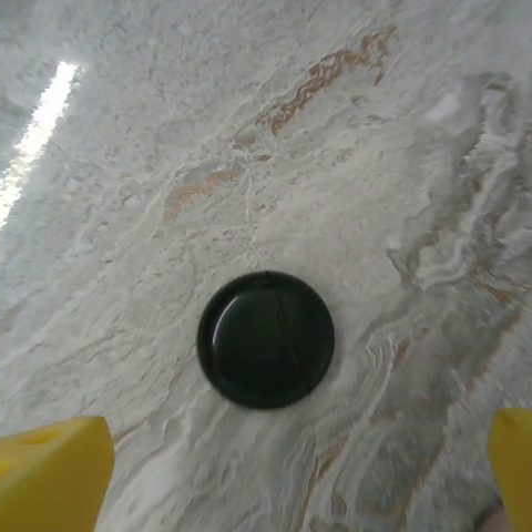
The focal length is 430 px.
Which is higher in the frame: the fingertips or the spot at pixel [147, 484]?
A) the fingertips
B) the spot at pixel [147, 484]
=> A) the fingertips
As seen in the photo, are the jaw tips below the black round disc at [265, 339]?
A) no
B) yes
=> B) yes
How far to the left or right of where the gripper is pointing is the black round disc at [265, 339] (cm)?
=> 1.1 centimeters left
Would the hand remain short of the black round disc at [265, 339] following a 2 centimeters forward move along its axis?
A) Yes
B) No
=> A) Yes
